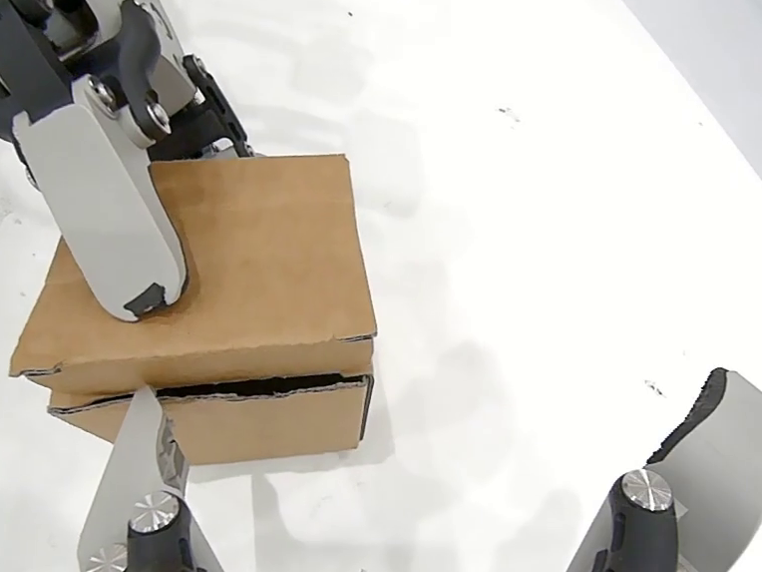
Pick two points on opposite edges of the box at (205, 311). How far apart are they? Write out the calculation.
True size ≈ 8.4 cm
Endpoints: (28, 319), (371, 305)
Size in the image = √((371 - 28)² + (319 - 305)²) = 343 px
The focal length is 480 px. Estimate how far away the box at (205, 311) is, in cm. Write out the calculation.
Distance from the camera = focal length · true size / size in the image = 480 · 8.4 / 343 = 11.8 cm
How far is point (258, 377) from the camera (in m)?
0.131
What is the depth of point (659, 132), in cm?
29.2
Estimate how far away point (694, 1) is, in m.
1.445
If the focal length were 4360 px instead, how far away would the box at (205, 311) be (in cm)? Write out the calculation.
Distance from the camera = focal length · true size / size in the image = 4360 · 8.4 / 343 = 106.8 cm
